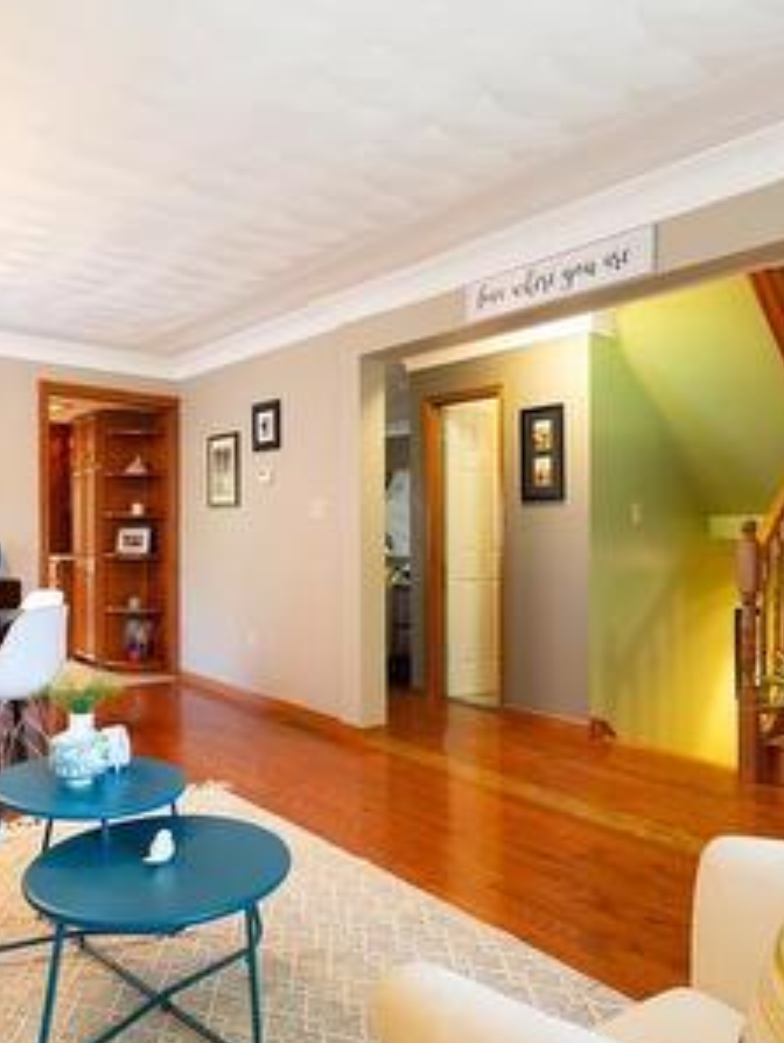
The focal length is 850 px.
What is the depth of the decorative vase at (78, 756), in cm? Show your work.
Edge pixels: (78, 714), (78, 789)
True size ≈ 19.8 cm
Size in the image = 789 - 714 = 75 px
Depth = focal length · true size / size in the image = 850 · 19.8 / 75 = 224.4 cm
